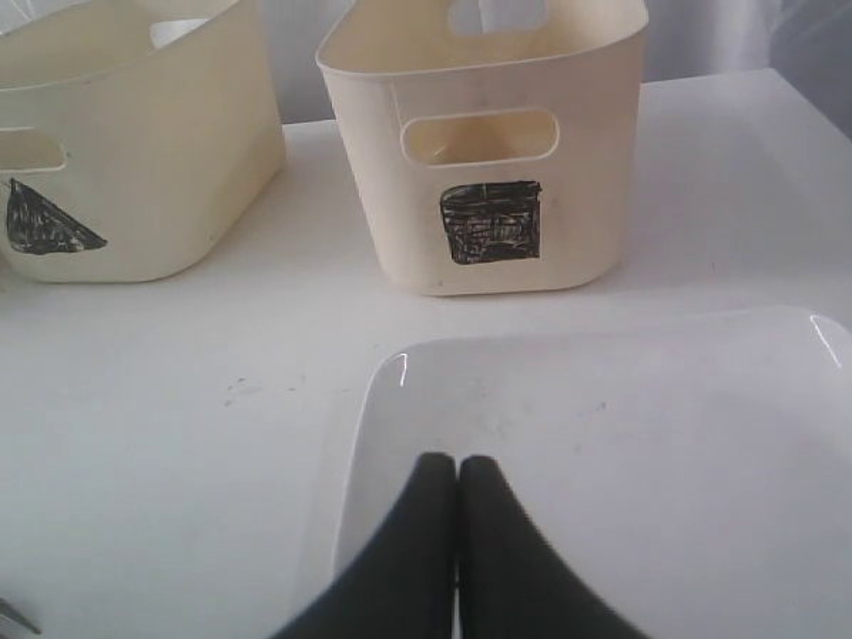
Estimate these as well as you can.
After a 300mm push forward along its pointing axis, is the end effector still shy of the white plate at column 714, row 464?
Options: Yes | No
No

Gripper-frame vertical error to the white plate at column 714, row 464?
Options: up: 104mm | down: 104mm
down: 104mm

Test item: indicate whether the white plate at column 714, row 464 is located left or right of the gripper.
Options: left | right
right

